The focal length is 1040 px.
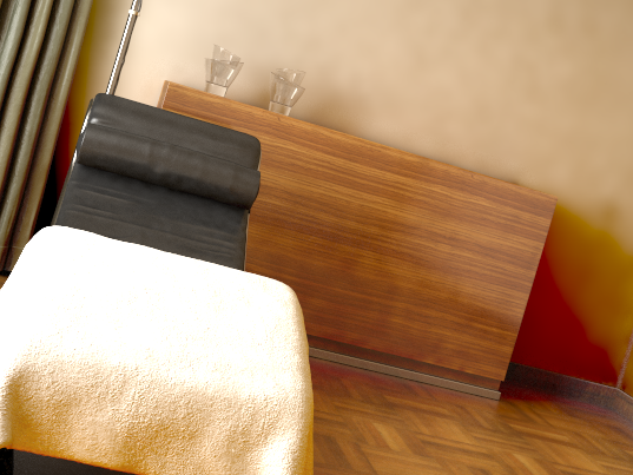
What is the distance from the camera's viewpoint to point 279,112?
4182 mm

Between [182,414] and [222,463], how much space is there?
119 millimetres

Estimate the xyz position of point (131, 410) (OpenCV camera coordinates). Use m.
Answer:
(-0.34, 0.31, 1.97)

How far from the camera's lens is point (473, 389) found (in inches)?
173

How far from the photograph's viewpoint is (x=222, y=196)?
130 inches

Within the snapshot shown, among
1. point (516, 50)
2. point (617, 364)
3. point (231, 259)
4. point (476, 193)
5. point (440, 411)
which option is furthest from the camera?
point (617, 364)

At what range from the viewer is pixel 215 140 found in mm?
3451

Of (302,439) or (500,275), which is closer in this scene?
(302,439)

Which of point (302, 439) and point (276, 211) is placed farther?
point (276, 211)

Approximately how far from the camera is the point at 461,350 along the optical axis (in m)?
4.36

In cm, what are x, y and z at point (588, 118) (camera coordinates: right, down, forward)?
(127, -55, 477)

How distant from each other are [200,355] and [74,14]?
7.73 ft

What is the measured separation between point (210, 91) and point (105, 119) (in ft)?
2.73

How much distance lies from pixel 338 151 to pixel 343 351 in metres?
0.82

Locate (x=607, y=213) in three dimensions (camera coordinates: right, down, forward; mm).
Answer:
(1380, -110, 4862)

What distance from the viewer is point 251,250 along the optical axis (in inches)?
162

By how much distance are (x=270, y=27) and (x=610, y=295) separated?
205cm

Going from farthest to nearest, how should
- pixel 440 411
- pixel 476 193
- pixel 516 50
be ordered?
pixel 516 50
pixel 476 193
pixel 440 411

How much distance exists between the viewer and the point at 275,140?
160 inches

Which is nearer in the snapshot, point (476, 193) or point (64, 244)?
point (64, 244)

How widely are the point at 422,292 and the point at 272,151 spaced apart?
33.6 inches

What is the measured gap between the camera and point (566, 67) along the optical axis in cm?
471

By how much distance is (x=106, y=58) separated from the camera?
434cm
